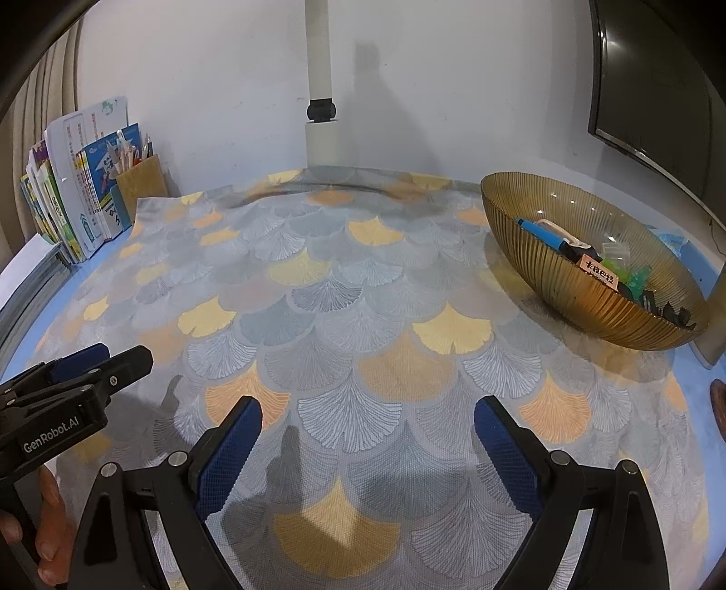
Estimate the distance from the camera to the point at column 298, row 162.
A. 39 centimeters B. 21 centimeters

A

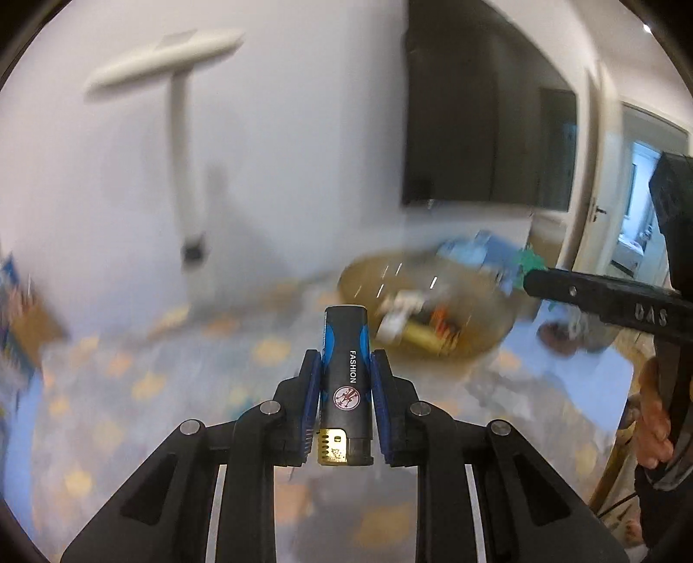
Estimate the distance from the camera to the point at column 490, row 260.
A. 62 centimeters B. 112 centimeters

A

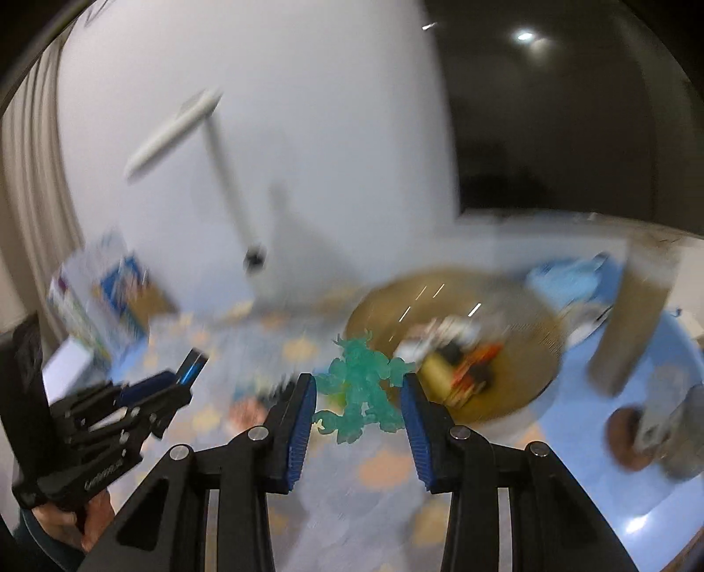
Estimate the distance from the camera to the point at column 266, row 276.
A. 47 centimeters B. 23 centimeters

A

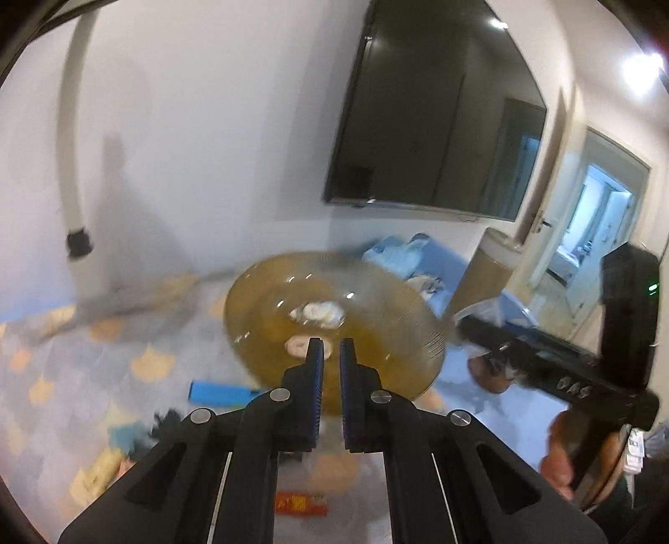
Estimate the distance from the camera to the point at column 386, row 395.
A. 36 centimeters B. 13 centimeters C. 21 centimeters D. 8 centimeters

D

